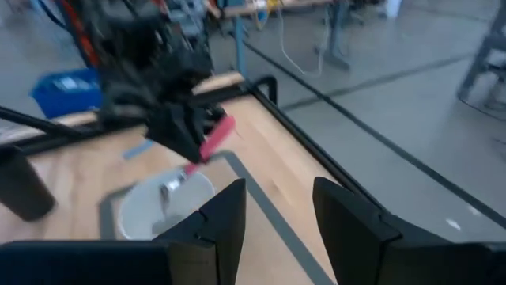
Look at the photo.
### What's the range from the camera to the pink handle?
11.3in

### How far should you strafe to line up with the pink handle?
left by 1.8in

